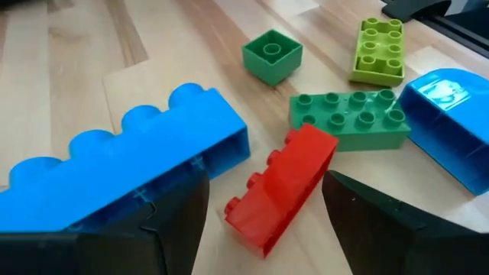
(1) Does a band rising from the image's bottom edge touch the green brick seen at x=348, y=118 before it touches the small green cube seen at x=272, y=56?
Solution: yes
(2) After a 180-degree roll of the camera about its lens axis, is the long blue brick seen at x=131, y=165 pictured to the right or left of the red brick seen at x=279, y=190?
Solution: right
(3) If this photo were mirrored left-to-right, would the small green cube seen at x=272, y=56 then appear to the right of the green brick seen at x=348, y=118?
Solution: yes
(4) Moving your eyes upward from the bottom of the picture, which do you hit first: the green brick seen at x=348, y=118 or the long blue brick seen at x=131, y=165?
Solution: the long blue brick
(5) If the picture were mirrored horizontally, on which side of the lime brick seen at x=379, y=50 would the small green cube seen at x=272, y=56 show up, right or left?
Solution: right
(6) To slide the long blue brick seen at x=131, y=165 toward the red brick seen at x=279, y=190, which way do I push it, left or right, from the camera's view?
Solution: right
